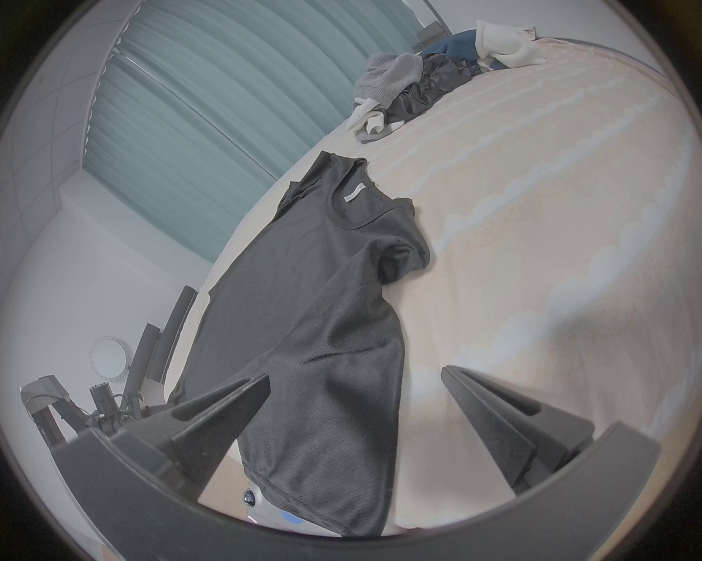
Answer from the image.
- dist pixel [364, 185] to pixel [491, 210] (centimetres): 16.3
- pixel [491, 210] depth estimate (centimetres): 10.1
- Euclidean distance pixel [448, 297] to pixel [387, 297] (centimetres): 3.9
